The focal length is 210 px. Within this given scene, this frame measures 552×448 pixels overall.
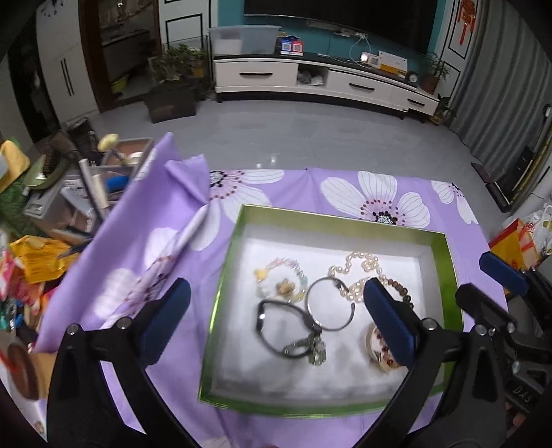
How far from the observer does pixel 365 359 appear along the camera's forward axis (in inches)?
7.66

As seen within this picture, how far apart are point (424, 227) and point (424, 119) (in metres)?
2.16

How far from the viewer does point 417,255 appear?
0.27 m

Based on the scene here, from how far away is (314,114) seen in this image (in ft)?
4.60

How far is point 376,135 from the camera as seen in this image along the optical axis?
1.33m

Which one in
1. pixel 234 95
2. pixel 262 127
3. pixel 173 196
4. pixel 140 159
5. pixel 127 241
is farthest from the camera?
pixel 234 95

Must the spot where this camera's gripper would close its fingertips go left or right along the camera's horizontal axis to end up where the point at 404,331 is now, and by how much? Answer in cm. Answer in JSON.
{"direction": "right", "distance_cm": 5.1}

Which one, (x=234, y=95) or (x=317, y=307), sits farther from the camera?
(x=234, y=95)

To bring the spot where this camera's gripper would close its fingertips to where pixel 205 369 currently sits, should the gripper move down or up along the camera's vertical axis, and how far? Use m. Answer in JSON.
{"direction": "down", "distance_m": 0.088}

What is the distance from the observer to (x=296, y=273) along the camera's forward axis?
0.851 ft

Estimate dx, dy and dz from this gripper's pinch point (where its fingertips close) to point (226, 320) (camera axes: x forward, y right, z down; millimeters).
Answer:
(72, -52, 73)

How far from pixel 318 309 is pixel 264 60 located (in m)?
1.53

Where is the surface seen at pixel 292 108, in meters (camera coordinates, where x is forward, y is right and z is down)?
(1.433, 0.118, -0.826)

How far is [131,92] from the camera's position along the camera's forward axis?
175.2 cm

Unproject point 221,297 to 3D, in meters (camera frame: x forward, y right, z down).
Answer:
(0.177, -0.049, 0.071)

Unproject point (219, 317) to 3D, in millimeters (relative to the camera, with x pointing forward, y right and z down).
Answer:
(172, -52, 89)

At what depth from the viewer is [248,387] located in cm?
17.4

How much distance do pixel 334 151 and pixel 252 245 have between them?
1.04m

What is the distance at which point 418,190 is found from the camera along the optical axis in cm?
37.5

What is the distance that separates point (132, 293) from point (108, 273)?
0.134 feet

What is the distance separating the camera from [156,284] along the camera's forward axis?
0.700 ft

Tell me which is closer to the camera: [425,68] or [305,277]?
[305,277]

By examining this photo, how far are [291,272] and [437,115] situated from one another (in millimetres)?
2525

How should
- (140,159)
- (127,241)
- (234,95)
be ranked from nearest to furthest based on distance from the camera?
(127,241), (140,159), (234,95)

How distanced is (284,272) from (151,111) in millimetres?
1545

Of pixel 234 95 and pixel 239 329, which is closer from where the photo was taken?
pixel 239 329

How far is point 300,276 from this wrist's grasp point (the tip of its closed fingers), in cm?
13.6
